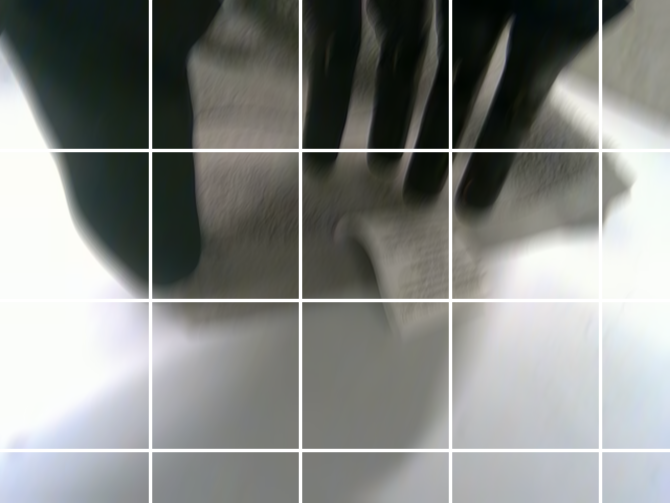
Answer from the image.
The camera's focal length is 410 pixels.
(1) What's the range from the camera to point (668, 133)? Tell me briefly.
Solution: The camera is 53.0 cm from point (668, 133).
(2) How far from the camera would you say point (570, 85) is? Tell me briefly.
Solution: I'd say 59.0 cm.
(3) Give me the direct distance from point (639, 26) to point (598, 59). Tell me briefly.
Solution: About 5.4 cm, straight-line.
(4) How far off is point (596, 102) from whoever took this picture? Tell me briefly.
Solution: It's 56.3 cm away.
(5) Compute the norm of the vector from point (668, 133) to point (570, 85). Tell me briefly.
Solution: Just about 14.0 cm.
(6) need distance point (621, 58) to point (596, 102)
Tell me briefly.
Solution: Looks like 6.9 cm.
